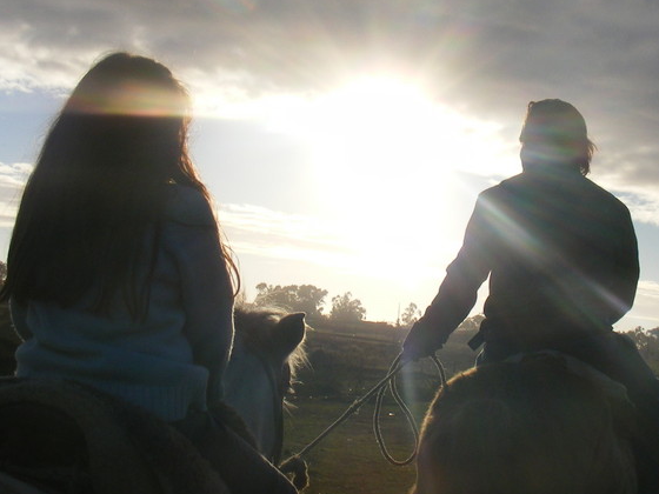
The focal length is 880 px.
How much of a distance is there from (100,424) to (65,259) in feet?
1.76

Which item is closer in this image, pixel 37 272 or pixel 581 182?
pixel 37 272

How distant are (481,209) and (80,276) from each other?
2616 mm

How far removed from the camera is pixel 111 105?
2.83 meters

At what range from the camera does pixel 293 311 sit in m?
4.52

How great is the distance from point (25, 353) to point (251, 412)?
5.02 feet

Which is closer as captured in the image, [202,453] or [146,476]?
[146,476]

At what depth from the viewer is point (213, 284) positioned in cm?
278

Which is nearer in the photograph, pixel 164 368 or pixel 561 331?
pixel 164 368

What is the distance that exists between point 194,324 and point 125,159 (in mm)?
560

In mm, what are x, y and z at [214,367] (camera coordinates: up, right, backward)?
(-387, -369, -2880)

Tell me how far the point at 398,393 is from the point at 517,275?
102 cm

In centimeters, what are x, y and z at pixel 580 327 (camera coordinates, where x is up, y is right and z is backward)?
(-40, 124, -432)

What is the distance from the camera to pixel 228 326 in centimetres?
286

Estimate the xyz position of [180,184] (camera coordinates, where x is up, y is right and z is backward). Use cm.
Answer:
(21, -49, -290)

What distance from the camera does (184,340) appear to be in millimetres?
2769

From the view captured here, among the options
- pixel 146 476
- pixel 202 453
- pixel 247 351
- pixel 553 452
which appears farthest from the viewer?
pixel 247 351

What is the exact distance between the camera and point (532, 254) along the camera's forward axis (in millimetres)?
4434

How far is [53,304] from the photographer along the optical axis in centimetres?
263

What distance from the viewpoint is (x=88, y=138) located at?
2.76 m

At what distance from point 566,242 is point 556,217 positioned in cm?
14

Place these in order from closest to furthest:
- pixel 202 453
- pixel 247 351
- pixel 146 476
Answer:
pixel 146 476 → pixel 202 453 → pixel 247 351

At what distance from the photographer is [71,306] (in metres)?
2.60
